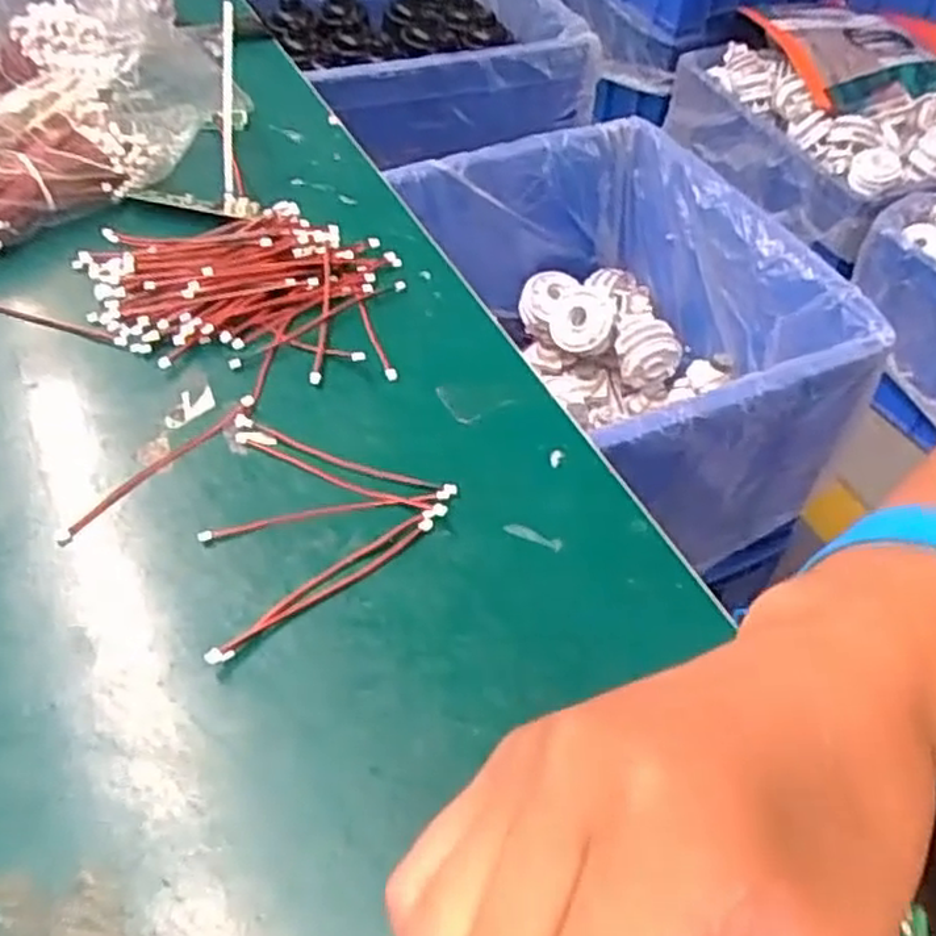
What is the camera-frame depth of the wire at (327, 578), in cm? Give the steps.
Edge pixels: (203, 660), (447, 510)
Physical span parallel to the image plane ≈ 11.6 cm
Span in the image = sqrt((447 - 203)^2 + (660 - 510)^2) = 286 px
Focal length ≈ 910 px
Depth = focal length * physical span / span in the image = 910 * 11.6 / 286 = 36.9 cm
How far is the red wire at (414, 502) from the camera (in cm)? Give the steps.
Edge pixels: (198, 542), (454, 497)
Physical span parallel to the image plane ≈ 11.2 cm
Span in the image = sqrt((454 - 198)^2 + (542 - 497)^2) = 260 px
Depth = focal length * physical span / span in the image = 910 * 11.2 / 260 = 39.2 cm
